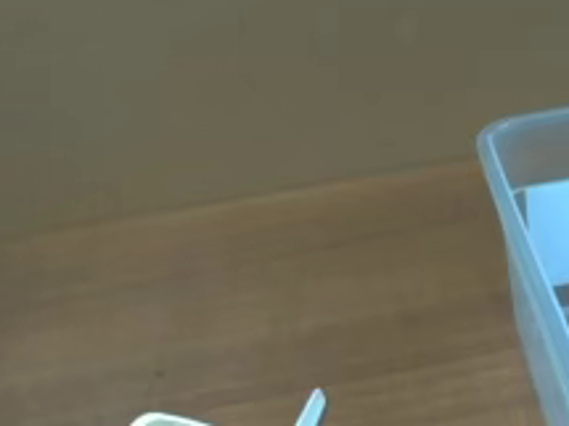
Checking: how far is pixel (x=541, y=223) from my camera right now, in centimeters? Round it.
about 41 cm

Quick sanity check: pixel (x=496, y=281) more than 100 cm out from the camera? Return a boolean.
false

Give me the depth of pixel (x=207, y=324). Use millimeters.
about 484 mm

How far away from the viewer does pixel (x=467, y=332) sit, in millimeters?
about 421 mm

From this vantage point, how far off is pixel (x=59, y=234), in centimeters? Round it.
about 64 cm

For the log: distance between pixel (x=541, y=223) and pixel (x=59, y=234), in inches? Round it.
about 15 in

